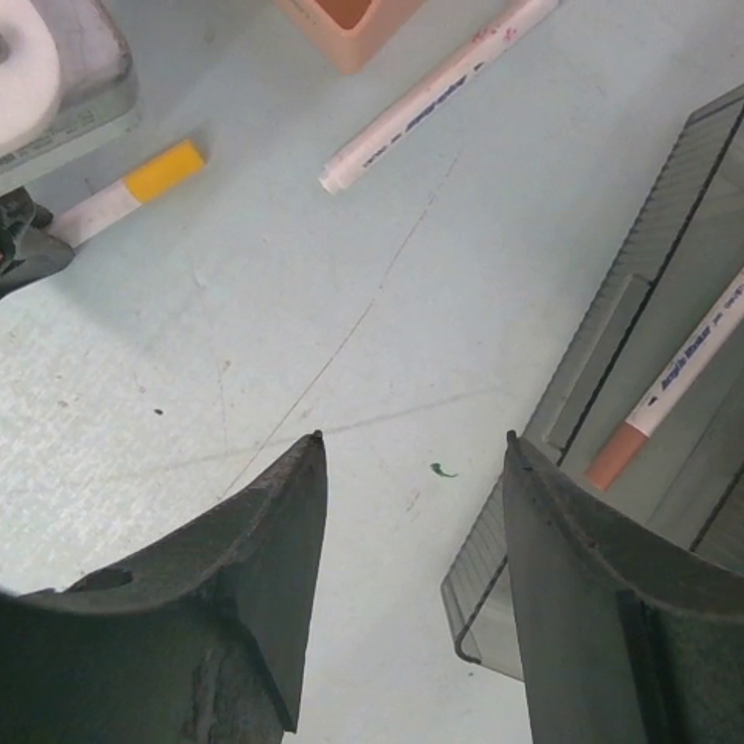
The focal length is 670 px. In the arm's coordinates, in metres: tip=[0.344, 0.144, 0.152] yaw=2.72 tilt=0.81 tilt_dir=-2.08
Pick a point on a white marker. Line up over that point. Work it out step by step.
White marker: pixel (445, 81)
Where the gripper would land: (385, 384)
Offset right in the image ~ 0.024 m
Offset up in the image ~ 0.127 m
Image right, in the arm's axes = (cos(yaw), sin(yaw)) = (cos(2.72), sin(2.72)) = (-0.912, 0.409)
Image up, in the arm's axes = (-sin(yaw), cos(yaw)) = (-0.409, -0.912)
Move = offset right * image right + offset up * image up = 0.024 * (-0.912, 0.409) + 0.127 * (-0.409, -0.912) = (-0.074, -0.106) m
Goal = tip + move = (0.344, 0.144) + (-0.074, -0.106) = (0.270, 0.038) m
Distance to move = sqrt((-0.074)**2 + (-0.106)**2) = 0.129 m
Lined up already (within 0.02 m)? 0.129 >= 0.02, so no
